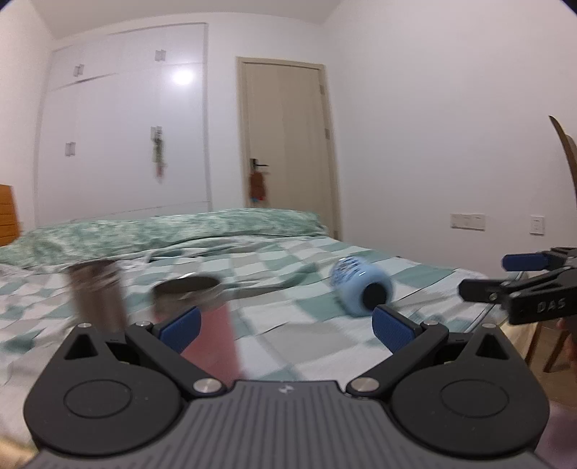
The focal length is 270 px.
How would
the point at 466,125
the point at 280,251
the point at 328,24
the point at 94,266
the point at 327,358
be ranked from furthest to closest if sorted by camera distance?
1. the point at 328,24
2. the point at 466,125
3. the point at 280,251
4. the point at 327,358
5. the point at 94,266

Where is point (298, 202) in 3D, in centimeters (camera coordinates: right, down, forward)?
(9.1, -34.3, 246.1)

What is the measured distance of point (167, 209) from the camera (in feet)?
6.824

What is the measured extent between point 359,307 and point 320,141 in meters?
2.357

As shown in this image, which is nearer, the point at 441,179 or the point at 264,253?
the point at 264,253

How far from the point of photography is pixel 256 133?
226.4cm

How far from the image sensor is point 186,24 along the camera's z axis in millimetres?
1888

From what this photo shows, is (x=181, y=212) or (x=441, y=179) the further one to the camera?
(x=181, y=212)

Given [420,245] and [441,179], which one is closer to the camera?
[441,179]

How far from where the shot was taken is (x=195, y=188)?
214.5 cm

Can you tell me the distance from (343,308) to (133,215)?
2111 millimetres

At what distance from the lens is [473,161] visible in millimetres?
1196

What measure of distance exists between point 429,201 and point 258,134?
1540mm

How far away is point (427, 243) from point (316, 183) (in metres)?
1.226

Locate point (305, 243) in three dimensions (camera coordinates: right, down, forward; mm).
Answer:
(64, 11, 1005)

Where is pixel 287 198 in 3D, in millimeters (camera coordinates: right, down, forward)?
(-8, -374, 2424)

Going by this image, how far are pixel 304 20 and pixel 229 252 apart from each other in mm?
2832

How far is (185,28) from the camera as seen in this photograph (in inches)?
74.41

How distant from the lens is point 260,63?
219.2 centimetres

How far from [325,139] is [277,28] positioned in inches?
53.93

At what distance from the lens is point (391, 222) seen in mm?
1985

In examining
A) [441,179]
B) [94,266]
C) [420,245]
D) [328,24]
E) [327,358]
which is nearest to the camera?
[94,266]

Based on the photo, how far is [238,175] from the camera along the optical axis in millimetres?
2254
